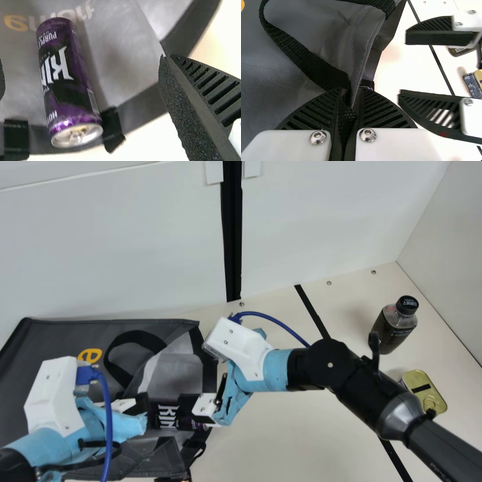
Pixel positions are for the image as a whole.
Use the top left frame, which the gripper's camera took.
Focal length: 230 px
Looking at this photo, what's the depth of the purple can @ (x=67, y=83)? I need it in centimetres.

Around 23.9 cm.

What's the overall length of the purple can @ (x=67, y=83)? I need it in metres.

My estimate is 0.156 m.

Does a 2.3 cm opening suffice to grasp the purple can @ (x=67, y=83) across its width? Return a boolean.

False

